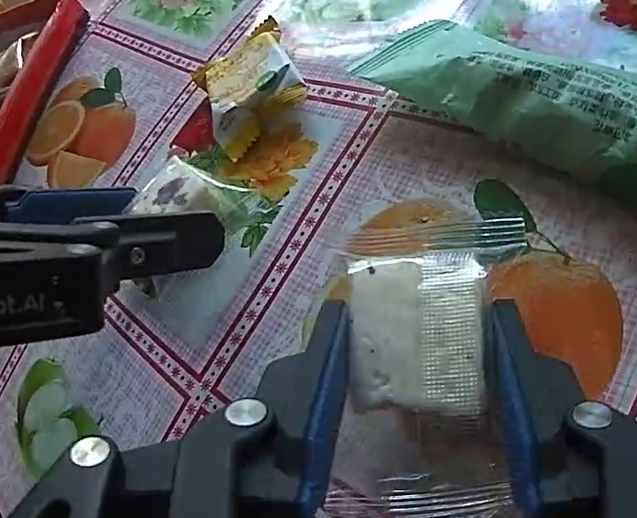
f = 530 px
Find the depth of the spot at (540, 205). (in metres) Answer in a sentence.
In this image, the depth of the spot at (540, 205) is roughly 0.141 metres.
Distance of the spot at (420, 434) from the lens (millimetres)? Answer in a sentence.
The spot at (420, 434) appears at a camera distance of 125 millimetres.
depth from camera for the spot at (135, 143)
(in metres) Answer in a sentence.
From the viewpoint of this photo, the spot at (135, 143) is 0.260 metres away.
